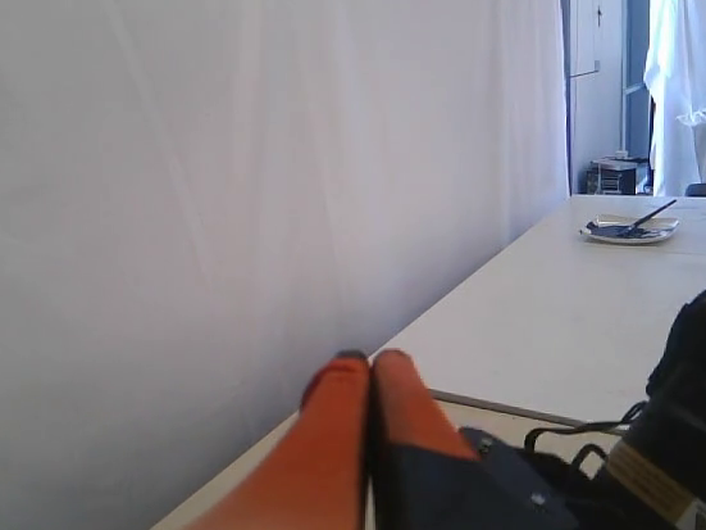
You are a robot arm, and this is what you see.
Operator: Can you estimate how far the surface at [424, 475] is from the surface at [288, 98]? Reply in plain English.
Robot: Just about 102.6 centimetres.
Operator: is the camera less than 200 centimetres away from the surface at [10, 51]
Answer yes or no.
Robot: Yes.
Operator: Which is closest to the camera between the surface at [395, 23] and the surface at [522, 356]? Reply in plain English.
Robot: Closer: the surface at [522, 356]
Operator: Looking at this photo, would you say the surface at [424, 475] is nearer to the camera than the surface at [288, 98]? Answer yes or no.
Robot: Yes.
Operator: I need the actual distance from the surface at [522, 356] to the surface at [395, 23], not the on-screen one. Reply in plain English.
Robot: I'd say 70.9 centimetres.
